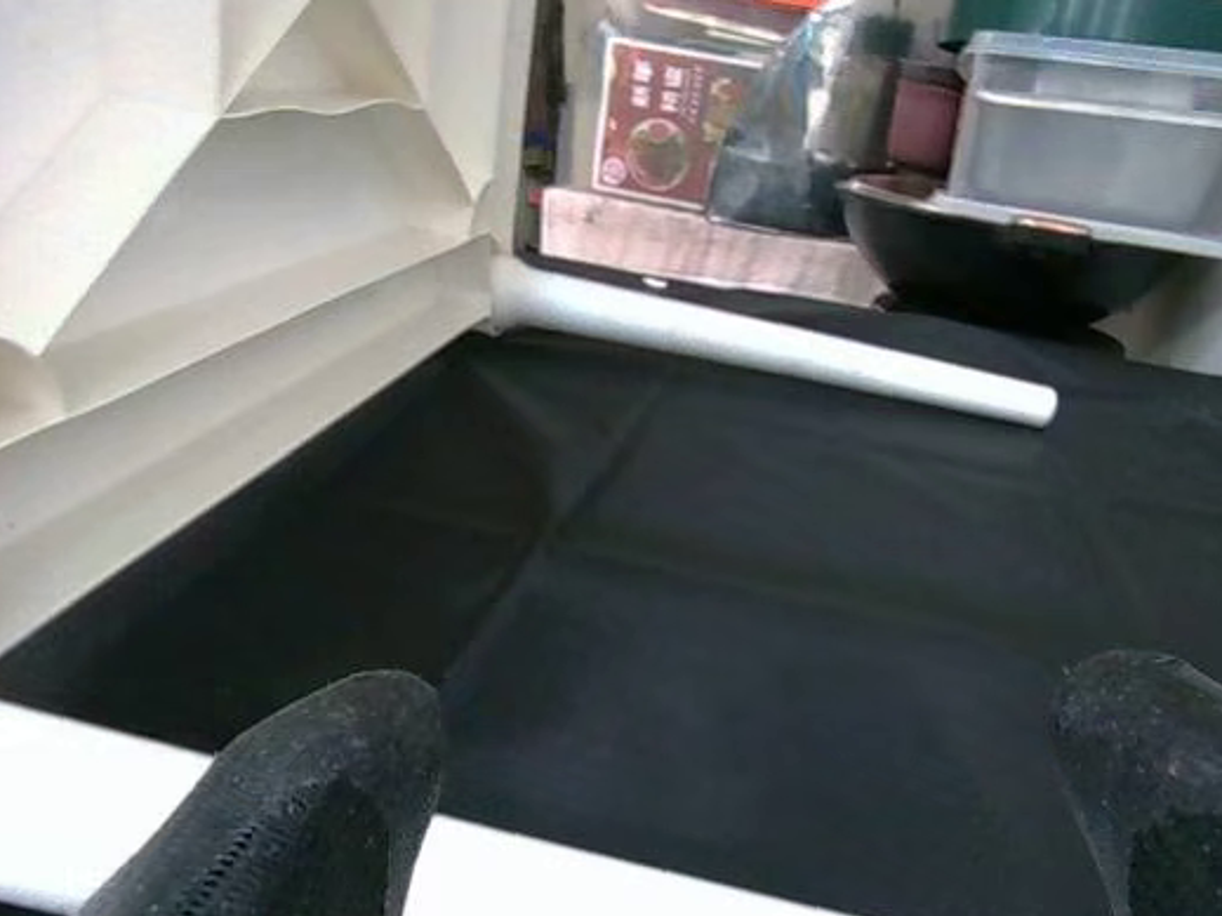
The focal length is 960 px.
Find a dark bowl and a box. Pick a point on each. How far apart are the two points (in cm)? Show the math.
Dark bowl: at (1013, 276), depth ≈ 85.0 cm
Box: at (1098, 135), depth ≈ 79.9 cm
Difference in the image plane ≈ 11.7 cm
Depth difference = 85.0 − 79.9 = 5.1 cm
Distance = √(difference in the image plane² + depth difference²) = √(11.7² + 5.1²) = 12.8 cm
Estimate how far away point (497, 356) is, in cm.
59.9
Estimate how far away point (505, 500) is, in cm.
41.5
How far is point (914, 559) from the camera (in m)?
0.399
